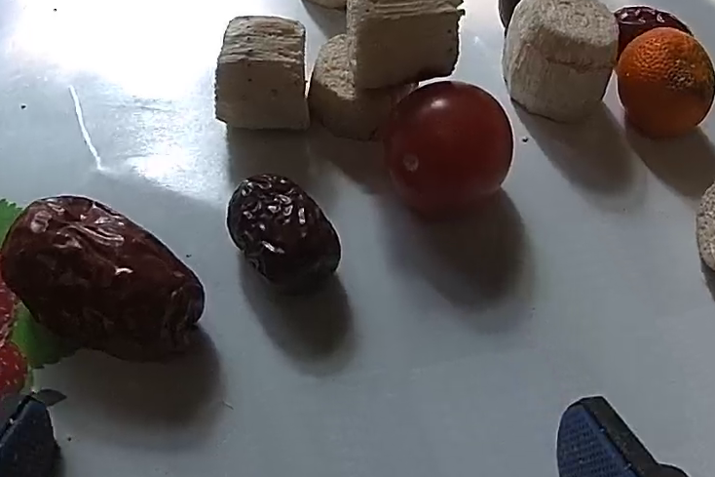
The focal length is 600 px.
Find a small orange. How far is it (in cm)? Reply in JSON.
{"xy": [663, 71], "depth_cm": 13.9}
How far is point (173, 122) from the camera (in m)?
0.157
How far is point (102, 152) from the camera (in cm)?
15.1
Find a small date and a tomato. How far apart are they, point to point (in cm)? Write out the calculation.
Small date: pixel (280, 230), depth ≈ 11.9 cm
Tomato: pixel (447, 134), depth ≈ 12.2 cm
Difference in the image plane ≈ 4.0 cm
Depth difference = 12.2 − 11.9 = 0.3 cm
Total distance = √(difference in the image plane² + depth difference²) = √(4.0² + 0.3²) = 4.0 cm
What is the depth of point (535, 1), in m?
0.146
